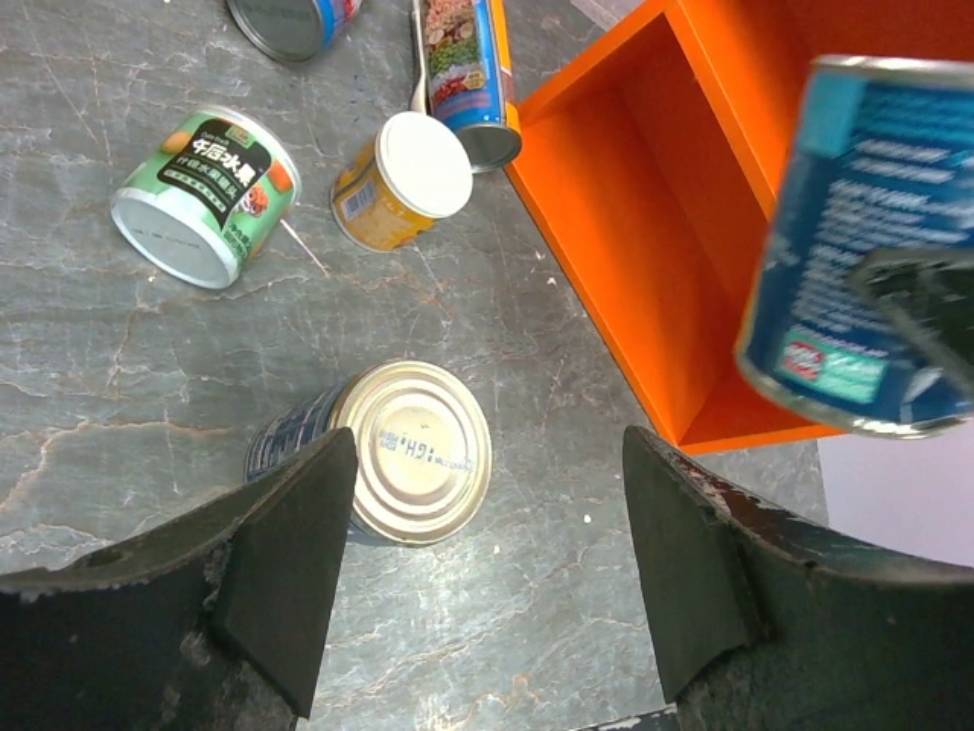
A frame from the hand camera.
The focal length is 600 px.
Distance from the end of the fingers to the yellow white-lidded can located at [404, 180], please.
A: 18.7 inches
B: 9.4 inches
B
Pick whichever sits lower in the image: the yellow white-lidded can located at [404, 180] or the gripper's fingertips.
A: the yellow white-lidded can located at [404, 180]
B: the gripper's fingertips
B
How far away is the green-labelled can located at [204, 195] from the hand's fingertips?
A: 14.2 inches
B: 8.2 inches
B
